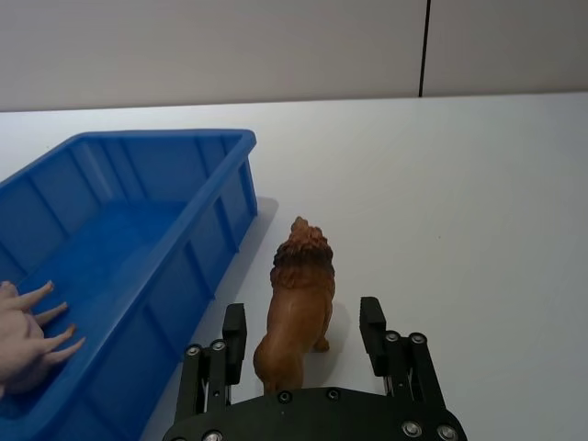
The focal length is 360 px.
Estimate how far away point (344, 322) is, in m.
0.225
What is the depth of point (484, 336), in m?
0.205
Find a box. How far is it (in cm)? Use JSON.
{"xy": [197, 197], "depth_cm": 22.1}
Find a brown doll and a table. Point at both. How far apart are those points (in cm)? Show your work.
Brown doll: at (301, 262), depth ≈ 17.8 cm
Table: at (459, 184), depth ≈ 32.3 cm
Offset in the image plane ≈ 15.5 cm
Depth offset = 32.3 - 17.8 = 14.5 cm
Total distance = sqrt(offset in the image plane^2 + depth offset^2) = sqrt(15.5^2 + 14.5^2) = 21.2 cm
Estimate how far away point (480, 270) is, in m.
0.244
